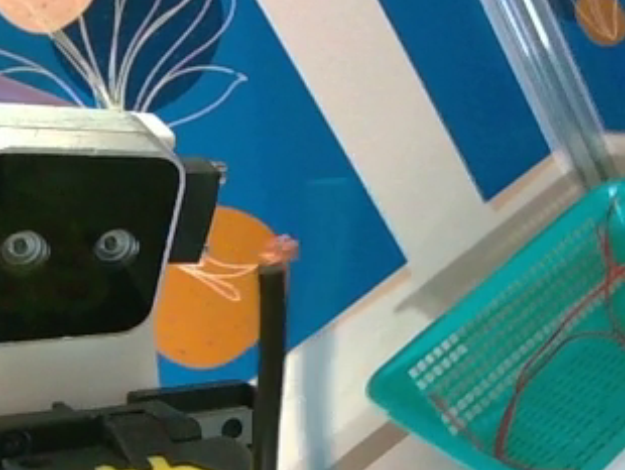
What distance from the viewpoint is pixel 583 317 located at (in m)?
0.808

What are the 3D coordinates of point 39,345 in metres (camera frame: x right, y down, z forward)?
(-0.057, 0.023, 0.160)

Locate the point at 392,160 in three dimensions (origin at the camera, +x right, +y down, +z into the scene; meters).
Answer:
(0.081, -0.076, 0.828)

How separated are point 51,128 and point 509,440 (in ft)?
2.165

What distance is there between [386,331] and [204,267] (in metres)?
0.217

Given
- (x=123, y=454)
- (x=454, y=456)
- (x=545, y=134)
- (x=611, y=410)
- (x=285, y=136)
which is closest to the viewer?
(x=123, y=454)

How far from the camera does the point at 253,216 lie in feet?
2.558

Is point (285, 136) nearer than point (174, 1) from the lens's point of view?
No

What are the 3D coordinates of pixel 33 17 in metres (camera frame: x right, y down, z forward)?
(-0.243, -0.190, 0.674)

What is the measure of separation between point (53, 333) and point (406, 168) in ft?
2.289

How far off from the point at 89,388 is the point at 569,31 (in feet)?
2.481

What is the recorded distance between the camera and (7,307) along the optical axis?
0.497 ft

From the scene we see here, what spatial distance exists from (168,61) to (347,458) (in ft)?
1.466

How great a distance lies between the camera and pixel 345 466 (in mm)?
832

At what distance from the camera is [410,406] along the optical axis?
71.6 centimetres

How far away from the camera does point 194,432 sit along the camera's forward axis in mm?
166

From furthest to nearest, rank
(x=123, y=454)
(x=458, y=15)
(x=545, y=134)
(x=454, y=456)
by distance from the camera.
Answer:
(x=545, y=134)
(x=458, y=15)
(x=454, y=456)
(x=123, y=454)

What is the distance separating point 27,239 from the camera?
0.479ft

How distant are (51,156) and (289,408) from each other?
28.35 inches

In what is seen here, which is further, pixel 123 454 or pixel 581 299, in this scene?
pixel 581 299

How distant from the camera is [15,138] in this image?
0.137m

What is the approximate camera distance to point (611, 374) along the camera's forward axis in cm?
73.5
